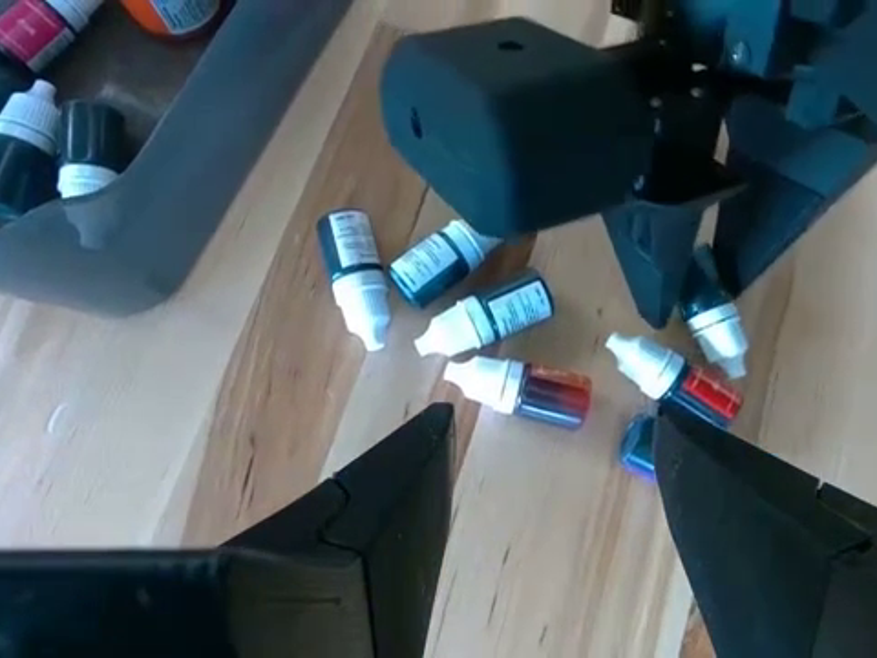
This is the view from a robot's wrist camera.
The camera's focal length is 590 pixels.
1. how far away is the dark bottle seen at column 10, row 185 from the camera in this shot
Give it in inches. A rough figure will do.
8 in
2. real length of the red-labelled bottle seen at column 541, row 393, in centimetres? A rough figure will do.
5 cm
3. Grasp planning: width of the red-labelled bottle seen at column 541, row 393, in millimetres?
17 mm
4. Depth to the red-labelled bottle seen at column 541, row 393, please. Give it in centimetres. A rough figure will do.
19 cm
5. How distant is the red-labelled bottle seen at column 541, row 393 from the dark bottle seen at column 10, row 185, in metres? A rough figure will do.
0.19 m
